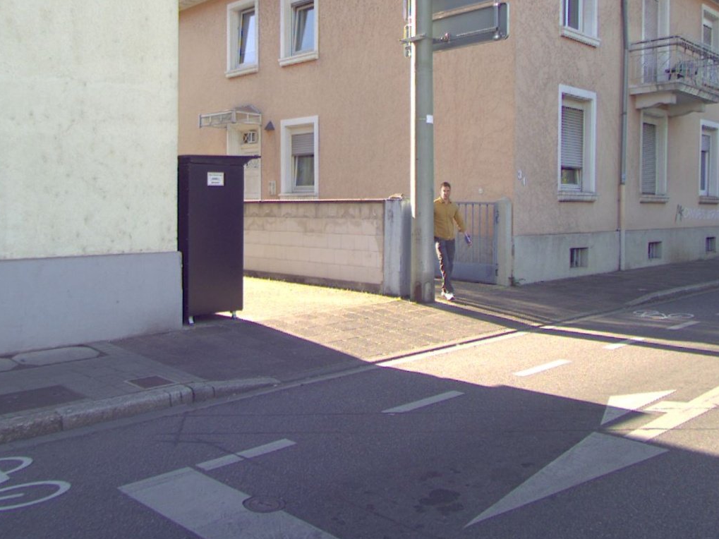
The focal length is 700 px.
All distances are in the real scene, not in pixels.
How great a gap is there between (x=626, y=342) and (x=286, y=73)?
1130cm

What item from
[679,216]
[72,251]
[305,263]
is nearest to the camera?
[72,251]

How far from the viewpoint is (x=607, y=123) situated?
643 inches

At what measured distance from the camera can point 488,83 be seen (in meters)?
13.8

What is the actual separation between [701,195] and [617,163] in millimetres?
5529

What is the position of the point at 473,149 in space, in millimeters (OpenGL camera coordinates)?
(2186, 2272, -14089)

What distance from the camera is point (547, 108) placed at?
47.0ft

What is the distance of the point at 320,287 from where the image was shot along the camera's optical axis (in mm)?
11556

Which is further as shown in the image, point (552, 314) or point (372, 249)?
point (372, 249)

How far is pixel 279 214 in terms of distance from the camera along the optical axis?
12.8 metres

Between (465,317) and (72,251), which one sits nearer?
(72,251)

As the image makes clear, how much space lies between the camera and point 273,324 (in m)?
8.40

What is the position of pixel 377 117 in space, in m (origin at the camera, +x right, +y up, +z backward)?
(0.39, 3.21, -15.51)

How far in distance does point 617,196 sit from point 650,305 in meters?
5.52

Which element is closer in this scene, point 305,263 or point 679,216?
point 305,263

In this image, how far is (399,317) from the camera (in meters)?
9.38

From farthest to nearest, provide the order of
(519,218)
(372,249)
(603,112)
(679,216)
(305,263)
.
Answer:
(679,216) → (603,112) → (519,218) → (305,263) → (372,249)

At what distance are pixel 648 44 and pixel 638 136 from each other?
7.38 ft

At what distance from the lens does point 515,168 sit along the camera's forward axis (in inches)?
535

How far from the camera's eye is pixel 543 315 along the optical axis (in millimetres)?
10461

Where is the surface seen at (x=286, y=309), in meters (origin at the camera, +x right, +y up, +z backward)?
(-0.98, -0.52, -9.34)

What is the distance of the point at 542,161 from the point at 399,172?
2.85 meters

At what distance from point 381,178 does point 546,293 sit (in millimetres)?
4636
